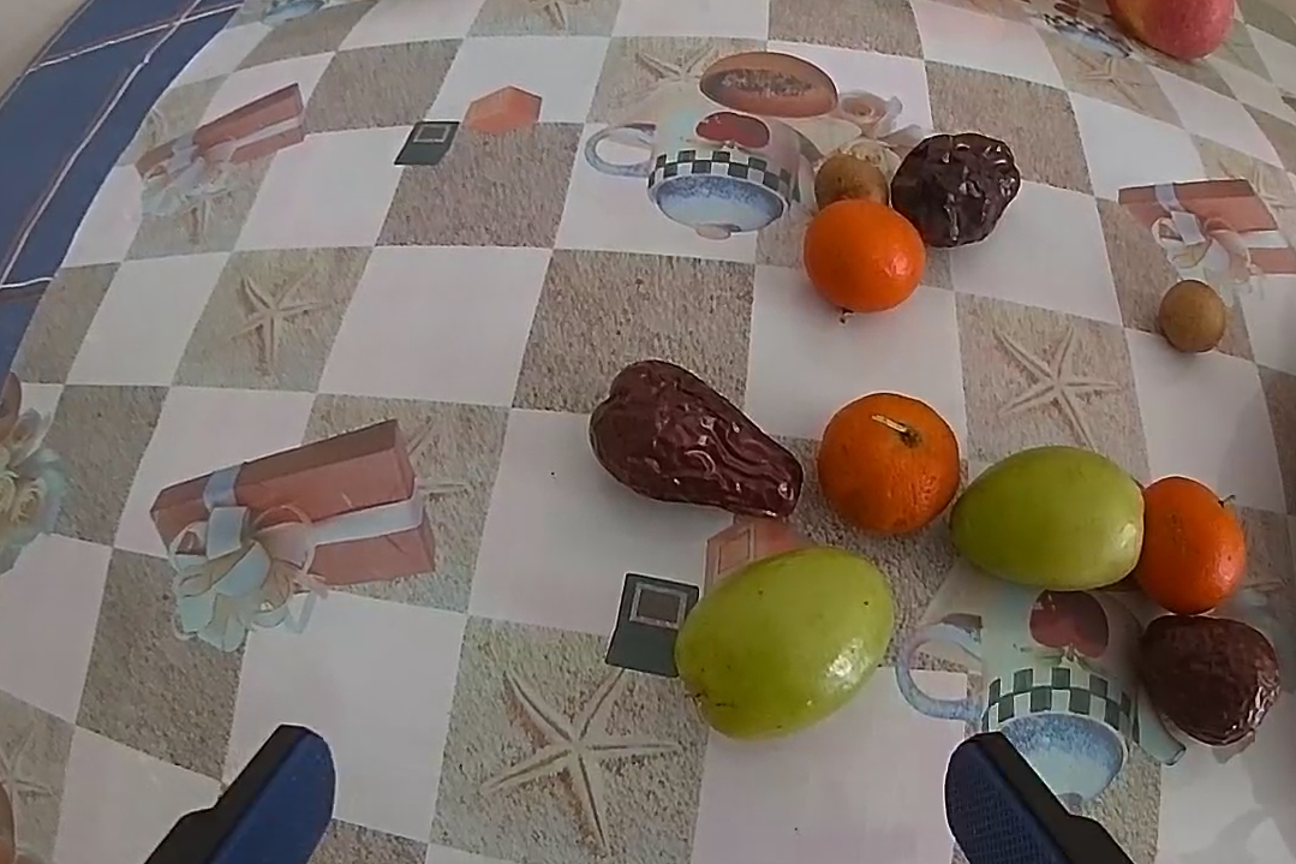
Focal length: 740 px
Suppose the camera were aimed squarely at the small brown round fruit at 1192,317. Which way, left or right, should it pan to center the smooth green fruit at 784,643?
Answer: Left
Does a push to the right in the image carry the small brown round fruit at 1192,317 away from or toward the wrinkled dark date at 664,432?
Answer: Away from
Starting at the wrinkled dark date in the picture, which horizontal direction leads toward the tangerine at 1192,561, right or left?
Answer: Right
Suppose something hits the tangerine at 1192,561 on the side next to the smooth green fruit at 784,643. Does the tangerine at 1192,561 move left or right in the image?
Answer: Right
